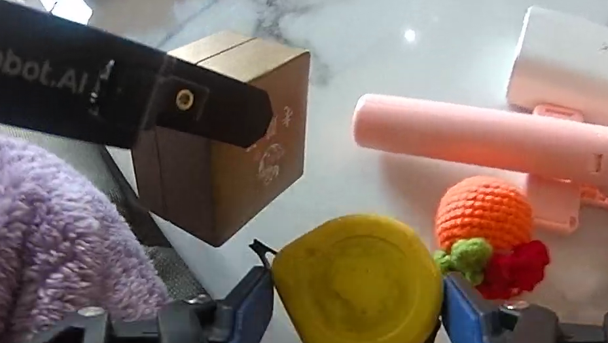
1. Suppose a robot drags the orange knitted ball at (x=482, y=206) a little to the right. Relative to the image, is that toward the centre or away from the centre?
away from the centre
2. Of the two upright gridlines in a rule-of-thirds overlay, which one, left or right, is closer to the pink selfie stick at (x=572, y=162)?
right
